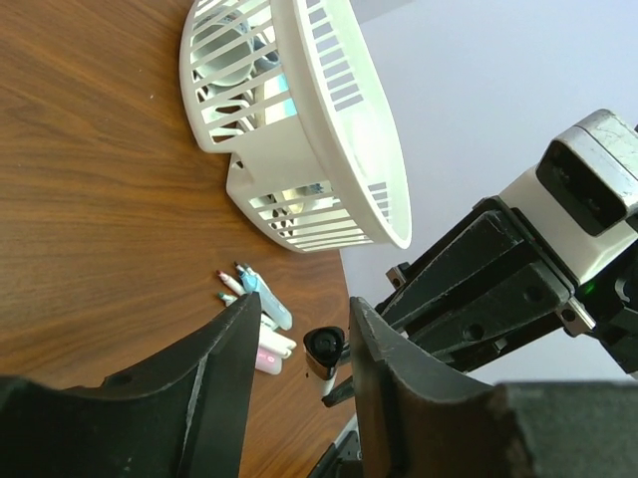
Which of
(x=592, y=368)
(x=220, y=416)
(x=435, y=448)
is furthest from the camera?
(x=592, y=368)

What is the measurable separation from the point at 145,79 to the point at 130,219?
146mm

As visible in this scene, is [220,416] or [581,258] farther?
[581,258]

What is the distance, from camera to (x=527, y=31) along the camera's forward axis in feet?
2.303

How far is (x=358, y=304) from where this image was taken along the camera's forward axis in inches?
5.30

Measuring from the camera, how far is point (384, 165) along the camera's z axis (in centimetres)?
69.1

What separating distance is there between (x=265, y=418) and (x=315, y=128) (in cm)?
30.4

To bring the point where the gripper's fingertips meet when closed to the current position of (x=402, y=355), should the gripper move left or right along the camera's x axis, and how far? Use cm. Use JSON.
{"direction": "right", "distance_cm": 2.6}

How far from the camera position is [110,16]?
1.108ft

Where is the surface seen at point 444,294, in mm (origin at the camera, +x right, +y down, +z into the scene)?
(60, 26, 195)

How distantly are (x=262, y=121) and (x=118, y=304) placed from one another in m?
0.251

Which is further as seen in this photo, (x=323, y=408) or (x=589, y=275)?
(x=323, y=408)

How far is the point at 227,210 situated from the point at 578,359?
2.064 ft

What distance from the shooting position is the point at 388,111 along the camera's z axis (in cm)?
68.4

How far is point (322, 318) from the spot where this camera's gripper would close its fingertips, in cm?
47.7

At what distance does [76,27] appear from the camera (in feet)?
0.992

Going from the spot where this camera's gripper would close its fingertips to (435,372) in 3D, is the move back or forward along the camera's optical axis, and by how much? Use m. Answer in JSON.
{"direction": "back", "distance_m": 0.069}

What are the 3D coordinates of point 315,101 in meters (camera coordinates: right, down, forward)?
(-0.008, -0.120, 0.329)

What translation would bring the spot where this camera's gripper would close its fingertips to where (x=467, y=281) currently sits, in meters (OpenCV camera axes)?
(0.079, -0.005, 0.045)

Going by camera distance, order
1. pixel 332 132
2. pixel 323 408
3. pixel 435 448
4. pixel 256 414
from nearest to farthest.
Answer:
1. pixel 435 448
2. pixel 332 132
3. pixel 256 414
4. pixel 323 408

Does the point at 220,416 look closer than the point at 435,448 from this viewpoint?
No

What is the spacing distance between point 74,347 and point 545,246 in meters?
0.280

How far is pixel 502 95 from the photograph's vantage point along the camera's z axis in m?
0.718

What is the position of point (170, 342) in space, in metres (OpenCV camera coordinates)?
(-0.128, 0.083, 0.319)

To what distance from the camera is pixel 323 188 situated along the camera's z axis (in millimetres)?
442

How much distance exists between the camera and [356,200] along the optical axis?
393 millimetres

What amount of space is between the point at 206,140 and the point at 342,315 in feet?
1.358
